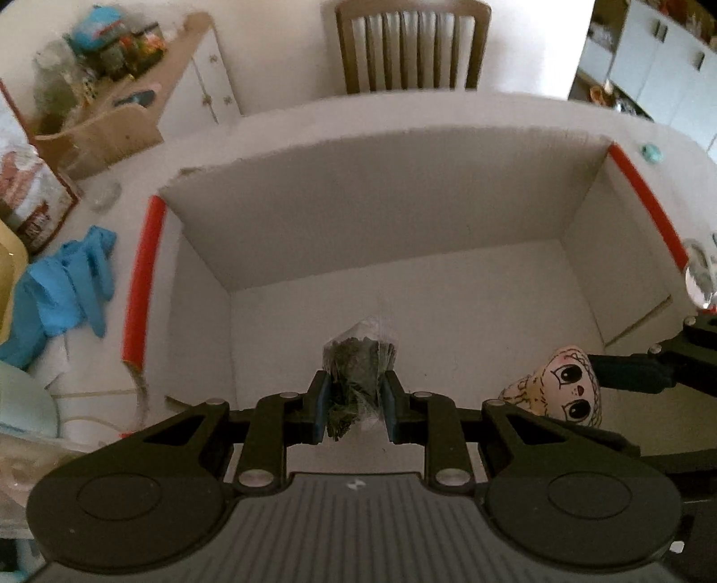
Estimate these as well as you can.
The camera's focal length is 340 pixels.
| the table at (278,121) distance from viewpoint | 33.5 cm |
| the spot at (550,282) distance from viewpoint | 22.3 cm |
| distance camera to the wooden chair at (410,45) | 75.4 cm |
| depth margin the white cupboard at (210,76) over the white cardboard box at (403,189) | 41.7 cm |
